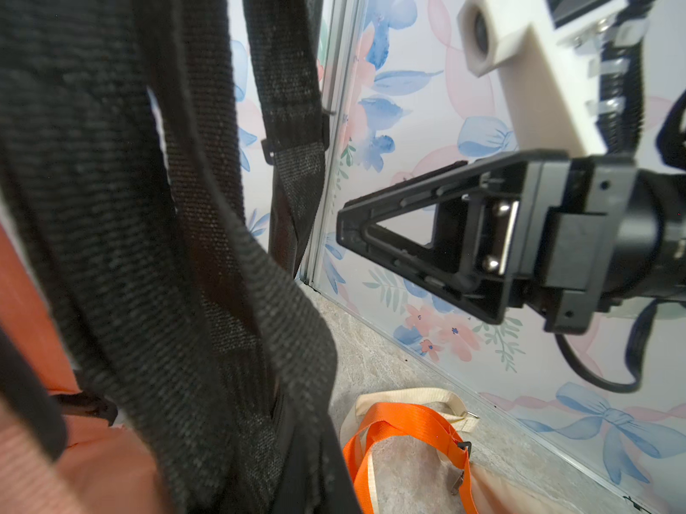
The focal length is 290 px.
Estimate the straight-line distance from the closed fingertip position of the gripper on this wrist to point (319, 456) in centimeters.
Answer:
2.4

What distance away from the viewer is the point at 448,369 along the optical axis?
61.6 centimetres

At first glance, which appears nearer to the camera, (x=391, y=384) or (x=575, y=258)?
(x=575, y=258)

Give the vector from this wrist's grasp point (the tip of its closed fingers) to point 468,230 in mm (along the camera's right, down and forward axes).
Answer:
(66, -63, 45)

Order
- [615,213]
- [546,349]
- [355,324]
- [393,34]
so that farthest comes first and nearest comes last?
[355,324] > [546,349] > [393,34] > [615,213]

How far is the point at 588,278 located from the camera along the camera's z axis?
0.410 feet

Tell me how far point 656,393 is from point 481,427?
227 millimetres

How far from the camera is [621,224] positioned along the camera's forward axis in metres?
0.133

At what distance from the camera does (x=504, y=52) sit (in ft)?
0.454

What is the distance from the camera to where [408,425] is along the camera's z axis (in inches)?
16.01

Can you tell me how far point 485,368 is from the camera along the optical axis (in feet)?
1.860

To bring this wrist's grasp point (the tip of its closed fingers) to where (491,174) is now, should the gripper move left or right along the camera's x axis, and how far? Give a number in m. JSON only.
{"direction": "right", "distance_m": 0.072}

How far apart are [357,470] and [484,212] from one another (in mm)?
357

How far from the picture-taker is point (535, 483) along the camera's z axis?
44.2 centimetres

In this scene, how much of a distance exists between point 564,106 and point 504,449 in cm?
50.4

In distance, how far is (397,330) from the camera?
2.143ft

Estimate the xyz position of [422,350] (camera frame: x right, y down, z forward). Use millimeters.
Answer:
(166, 189, 635)

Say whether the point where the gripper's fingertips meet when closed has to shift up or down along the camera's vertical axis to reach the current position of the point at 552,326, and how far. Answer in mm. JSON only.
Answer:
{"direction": "up", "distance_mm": 24}

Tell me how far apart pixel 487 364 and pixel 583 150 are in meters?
0.512

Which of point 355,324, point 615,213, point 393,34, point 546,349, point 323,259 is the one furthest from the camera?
point 323,259

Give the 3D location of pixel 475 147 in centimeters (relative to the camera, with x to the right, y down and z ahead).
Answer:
(18.8, -14.7, 43.7)

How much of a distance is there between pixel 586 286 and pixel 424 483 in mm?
395

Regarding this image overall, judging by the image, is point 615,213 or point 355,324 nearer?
point 615,213

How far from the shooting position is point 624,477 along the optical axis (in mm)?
503

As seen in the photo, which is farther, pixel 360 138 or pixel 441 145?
pixel 360 138

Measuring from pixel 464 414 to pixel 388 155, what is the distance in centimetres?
41.2

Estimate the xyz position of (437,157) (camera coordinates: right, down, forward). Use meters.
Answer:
(0.145, -0.145, 0.470)
